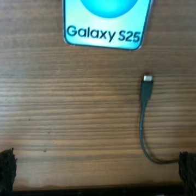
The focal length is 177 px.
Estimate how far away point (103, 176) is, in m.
0.29
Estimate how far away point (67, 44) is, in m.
0.16
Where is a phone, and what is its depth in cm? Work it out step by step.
Position in the image: (106, 24)
Endpoints: (64, 25), (146, 25)
Apparent span = 146 - 64 = 82 px
Real span ~ 6.9 cm
Depth = focal length * real span / apparent span = 177 * 6.9 / 82 = 14.9 cm
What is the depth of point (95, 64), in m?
0.18
